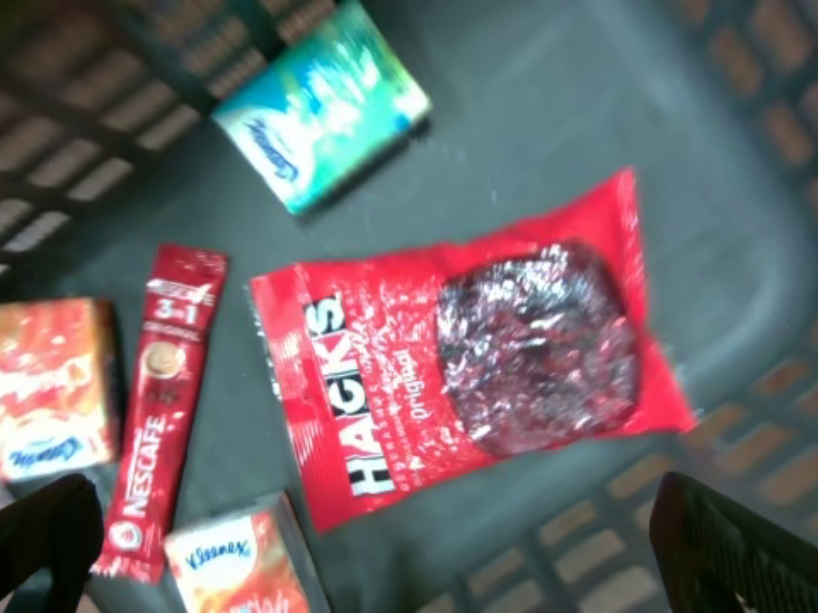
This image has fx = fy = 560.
Which side edge of the image is the teal packet at pixel [336, 101] not nearer to than the red bar-shaped wrapper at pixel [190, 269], right or left?
Options: right | left
left
To slip past the red bar-shaped wrapper without contact, should the gripper travel along the left or right part of the frame?
Options: left | right
right
Want the basket at pixel [29, 160] farther from the image centre? Push it from which side, right or left?
Options: left | right
right
Suppose the robot wants the basket at pixel [29, 160] to leave its view as fast as possible. Should it rotate the camera left or right?
Options: left | right
right
